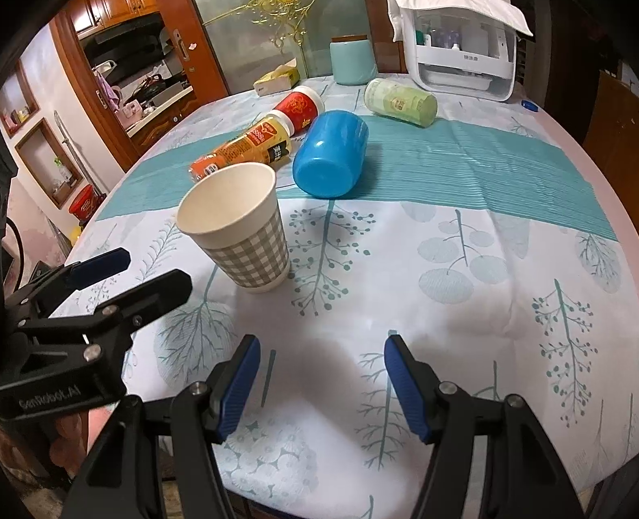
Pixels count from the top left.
Question: the depth at point (488, 210)? In cm, please. Roughly is fine.
Answer: 21 cm

Question: i need the depth for point (484, 372)
In cm, please. Roughly is fine.
Answer: 13 cm

Question: Need to know if point (159, 102) is further from the camera than point (366, 292). (Y/N)
Answer: Y

Question: Under 40 cm from the camera, point (327, 249)? (Y/N)
Answer: Y

Question: Find which of point (473, 130) and point (233, 403) lies farther from the camera.
Answer: point (473, 130)

